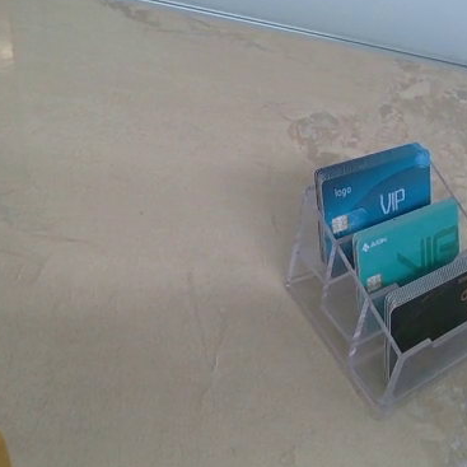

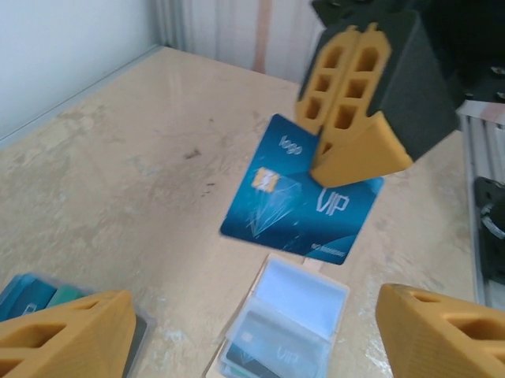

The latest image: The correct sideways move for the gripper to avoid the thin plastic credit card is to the left.
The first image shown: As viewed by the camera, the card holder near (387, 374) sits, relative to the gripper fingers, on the right.
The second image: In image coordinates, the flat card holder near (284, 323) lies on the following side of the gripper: right.
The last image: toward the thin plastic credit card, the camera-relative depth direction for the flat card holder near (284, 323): closer
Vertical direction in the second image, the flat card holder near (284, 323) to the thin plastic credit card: up.
